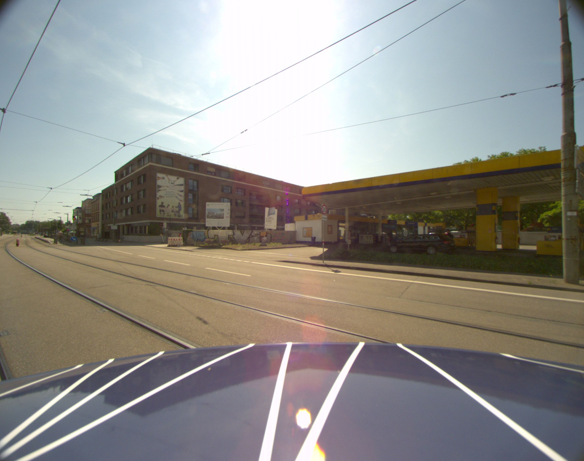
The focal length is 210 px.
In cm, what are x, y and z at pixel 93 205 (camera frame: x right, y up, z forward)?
(-6925, 846, 7362)

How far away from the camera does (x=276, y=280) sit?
7987mm

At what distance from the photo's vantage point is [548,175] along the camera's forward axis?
11711 mm

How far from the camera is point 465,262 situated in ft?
34.1

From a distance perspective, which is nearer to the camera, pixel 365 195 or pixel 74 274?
pixel 74 274

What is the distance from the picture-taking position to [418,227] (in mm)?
39007

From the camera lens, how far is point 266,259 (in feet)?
49.3

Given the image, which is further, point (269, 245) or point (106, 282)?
point (269, 245)

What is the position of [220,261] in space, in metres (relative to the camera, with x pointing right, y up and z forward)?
(-4.65, -2.00, 13.74)

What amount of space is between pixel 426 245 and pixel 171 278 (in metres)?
16.3

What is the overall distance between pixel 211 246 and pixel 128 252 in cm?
768

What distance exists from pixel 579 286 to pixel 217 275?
1235 cm

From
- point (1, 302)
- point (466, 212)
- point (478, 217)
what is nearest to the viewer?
point (1, 302)

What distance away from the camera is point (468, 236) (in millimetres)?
21422

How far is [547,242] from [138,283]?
21145 mm

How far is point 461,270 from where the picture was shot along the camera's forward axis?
32.6ft

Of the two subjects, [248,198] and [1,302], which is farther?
[248,198]

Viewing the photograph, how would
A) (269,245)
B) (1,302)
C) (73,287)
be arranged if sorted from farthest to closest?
(269,245) → (73,287) → (1,302)

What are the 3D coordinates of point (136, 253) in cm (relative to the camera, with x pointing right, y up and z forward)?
(-1329, -195, 1798)

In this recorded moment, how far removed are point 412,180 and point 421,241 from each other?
5.06 meters

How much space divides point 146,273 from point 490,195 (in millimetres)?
21137

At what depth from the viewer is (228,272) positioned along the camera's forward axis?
9501 mm

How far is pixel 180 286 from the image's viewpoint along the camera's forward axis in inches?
262
